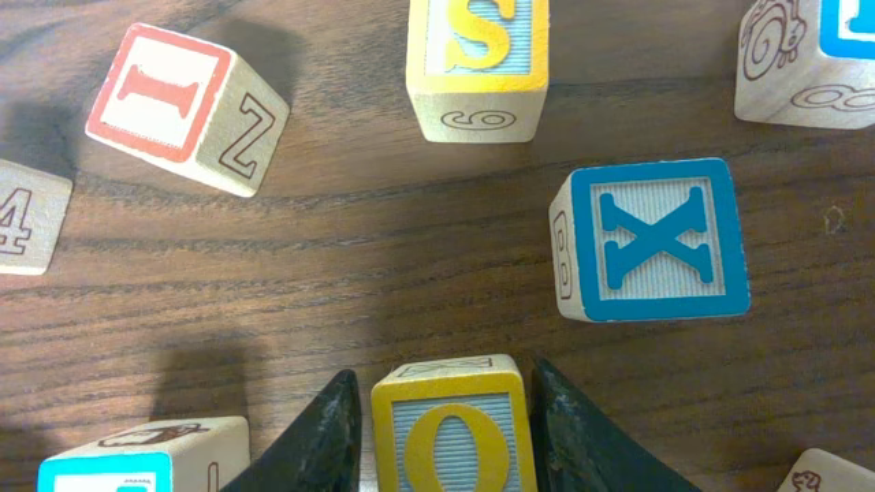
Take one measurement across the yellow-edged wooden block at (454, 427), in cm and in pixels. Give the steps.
Real size ≈ 2.9 cm
Edge pixels: (374, 434), (527, 421)
Apparent size = √((527 - 374)² + (434 - 421)²) = 154 px
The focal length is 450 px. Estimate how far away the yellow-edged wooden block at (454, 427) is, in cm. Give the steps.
Distance from the camera = focal length × real size / apparent size = 450 × 2.9 / 154 = 8.5 cm
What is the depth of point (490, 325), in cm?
11.5
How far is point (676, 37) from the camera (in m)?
0.121
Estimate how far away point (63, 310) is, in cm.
13.0
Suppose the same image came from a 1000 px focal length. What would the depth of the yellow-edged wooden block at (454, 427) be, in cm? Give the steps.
Distance from the camera = focal length × real size / apparent size = 1000 × 2.9 / 154 = 18.8 cm
